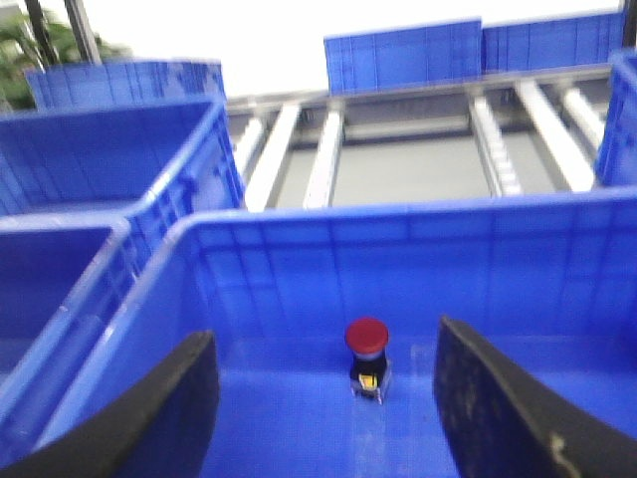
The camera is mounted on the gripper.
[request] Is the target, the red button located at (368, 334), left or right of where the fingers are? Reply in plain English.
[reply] With the gripper as reference, the red button located at (368, 334) sits to the right.
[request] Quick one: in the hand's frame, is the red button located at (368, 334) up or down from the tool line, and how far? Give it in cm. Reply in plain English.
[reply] The gripper's vertical error to the red button located at (368, 334), expressed in its own frame, is 16.7 cm down.
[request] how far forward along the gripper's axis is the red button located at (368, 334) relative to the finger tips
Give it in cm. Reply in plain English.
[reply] The forward offset of the red button located at (368, 334) from the gripper's fingertips along the gripper's pointing direction is 27.2 cm.
